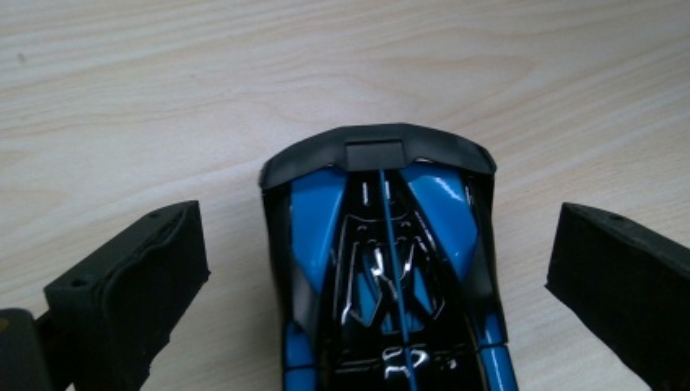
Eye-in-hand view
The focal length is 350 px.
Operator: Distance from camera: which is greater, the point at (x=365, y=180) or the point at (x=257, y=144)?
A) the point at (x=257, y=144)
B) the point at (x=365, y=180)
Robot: A) the point at (x=257, y=144)
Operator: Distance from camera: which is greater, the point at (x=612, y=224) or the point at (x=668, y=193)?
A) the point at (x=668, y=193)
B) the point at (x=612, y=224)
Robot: A) the point at (x=668, y=193)
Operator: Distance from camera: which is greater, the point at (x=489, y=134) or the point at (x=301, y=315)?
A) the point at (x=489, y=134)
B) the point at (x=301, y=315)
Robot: A) the point at (x=489, y=134)
